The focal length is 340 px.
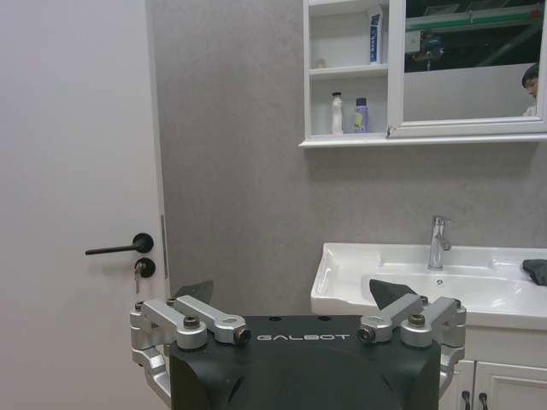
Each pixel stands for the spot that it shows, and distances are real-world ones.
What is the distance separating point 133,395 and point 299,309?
681 millimetres

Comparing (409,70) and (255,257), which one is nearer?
(409,70)

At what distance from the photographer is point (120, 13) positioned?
74.5cm

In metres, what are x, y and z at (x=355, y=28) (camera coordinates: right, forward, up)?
(0.278, 1.151, 0.627)

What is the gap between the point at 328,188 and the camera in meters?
1.257

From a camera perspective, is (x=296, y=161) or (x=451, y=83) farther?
(x=296, y=161)

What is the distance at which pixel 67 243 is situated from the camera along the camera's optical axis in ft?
2.676

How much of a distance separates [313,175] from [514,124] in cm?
64.8

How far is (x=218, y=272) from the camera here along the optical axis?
1417 mm

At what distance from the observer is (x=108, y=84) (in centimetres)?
76.5

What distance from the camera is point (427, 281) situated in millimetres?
1106

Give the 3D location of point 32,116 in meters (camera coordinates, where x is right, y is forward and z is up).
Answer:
(-0.562, 0.764, 0.214)

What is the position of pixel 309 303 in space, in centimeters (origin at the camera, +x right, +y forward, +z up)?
(14.0, 135.0, -38.2)

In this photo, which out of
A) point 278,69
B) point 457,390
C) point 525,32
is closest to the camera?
point 457,390

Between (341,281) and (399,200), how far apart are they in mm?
393

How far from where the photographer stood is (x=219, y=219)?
1381 mm

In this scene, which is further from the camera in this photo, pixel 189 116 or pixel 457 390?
pixel 189 116

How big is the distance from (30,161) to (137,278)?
14.42 inches

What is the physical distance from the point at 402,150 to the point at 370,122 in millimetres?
152

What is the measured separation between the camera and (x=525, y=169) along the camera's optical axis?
1.090 meters

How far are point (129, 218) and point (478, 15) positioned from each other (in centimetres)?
116.1

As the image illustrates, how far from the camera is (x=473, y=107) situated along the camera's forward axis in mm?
1053

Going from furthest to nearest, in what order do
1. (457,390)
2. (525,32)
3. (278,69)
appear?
(278,69) → (525,32) → (457,390)
